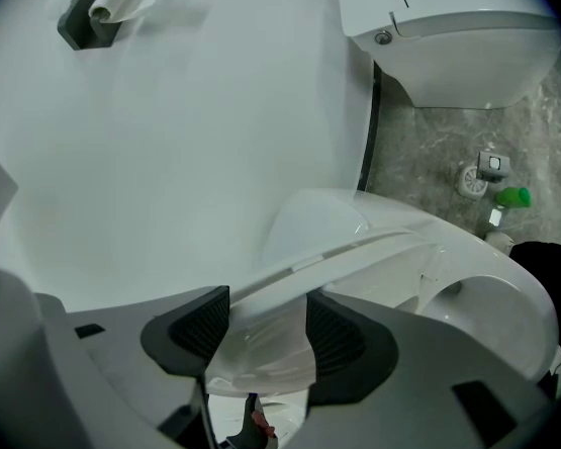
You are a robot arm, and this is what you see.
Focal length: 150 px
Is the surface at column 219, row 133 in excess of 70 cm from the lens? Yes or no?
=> no
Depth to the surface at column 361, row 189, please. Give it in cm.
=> around 70.0 cm
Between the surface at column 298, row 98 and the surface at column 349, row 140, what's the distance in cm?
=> around 28.2 cm
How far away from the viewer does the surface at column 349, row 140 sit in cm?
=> around 53.7 cm
